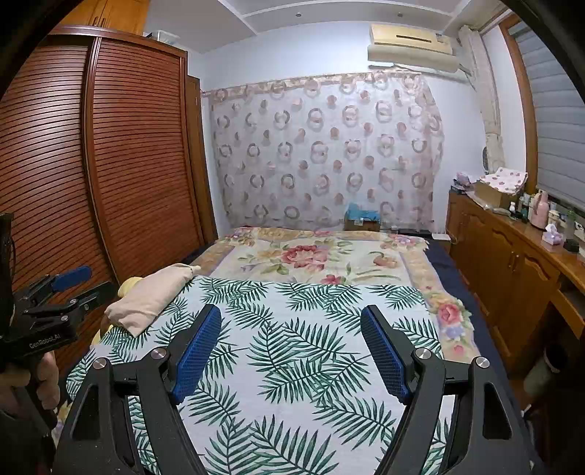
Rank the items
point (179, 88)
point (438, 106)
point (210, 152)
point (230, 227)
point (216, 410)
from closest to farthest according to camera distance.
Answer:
point (216, 410), point (179, 88), point (438, 106), point (210, 152), point (230, 227)

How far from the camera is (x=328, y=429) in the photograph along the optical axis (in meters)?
0.178

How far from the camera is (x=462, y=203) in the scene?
5.064 ft

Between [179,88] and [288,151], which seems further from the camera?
[288,151]

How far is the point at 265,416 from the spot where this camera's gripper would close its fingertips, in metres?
0.169

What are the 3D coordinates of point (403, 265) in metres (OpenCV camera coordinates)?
(0.573, 0.080, 1.051)

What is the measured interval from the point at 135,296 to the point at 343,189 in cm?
195.6

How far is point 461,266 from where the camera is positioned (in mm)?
1570

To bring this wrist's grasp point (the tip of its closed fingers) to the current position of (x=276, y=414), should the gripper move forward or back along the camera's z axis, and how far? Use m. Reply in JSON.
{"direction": "forward", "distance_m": 0.073}

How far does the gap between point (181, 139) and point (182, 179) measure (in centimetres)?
25.6

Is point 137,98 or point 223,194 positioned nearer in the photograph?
point 137,98

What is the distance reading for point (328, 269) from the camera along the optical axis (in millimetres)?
1072

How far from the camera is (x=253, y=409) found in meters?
0.209

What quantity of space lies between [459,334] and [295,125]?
2.014m

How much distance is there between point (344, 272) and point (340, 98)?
63.81 inches

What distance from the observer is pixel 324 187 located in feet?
6.769

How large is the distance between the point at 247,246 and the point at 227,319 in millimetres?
996

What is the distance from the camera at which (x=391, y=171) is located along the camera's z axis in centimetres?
185.1

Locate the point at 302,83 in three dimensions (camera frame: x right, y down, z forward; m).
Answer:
(0.103, -1.543, 1.680)

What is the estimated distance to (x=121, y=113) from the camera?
661 mm

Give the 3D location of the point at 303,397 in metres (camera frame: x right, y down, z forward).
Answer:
(0.014, 0.173, 0.221)

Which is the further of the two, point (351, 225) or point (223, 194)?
point (223, 194)

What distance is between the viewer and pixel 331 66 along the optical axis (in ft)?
5.127

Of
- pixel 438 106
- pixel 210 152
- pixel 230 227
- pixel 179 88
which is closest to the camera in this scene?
pixel 179 88

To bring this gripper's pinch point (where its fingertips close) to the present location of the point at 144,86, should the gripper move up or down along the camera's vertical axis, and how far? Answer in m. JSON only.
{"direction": "up", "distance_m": 0.867}

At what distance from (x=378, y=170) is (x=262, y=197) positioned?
1.171 metres

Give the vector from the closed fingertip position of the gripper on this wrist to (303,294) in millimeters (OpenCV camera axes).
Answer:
(22, 48, 290)
